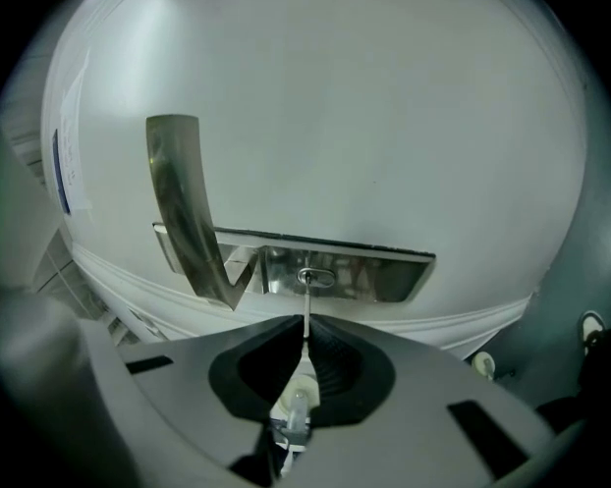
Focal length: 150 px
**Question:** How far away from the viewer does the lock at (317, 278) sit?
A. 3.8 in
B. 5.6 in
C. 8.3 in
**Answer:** B. 5.6 in

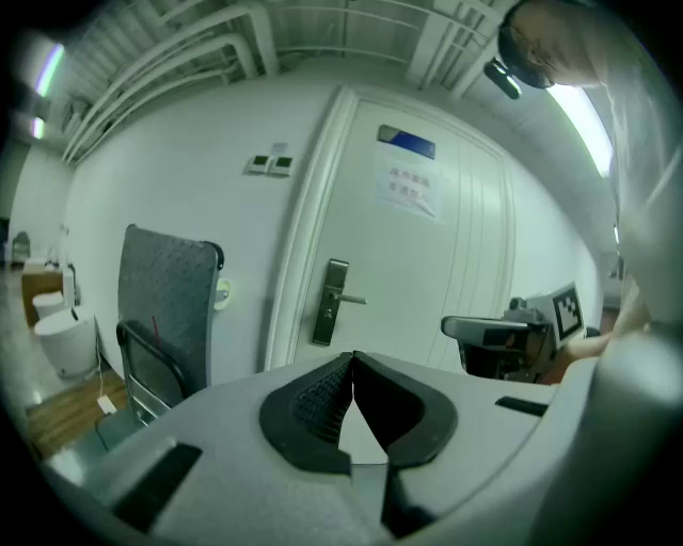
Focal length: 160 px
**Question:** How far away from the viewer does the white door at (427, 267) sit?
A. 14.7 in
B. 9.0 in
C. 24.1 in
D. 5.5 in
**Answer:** C. 24.1 in

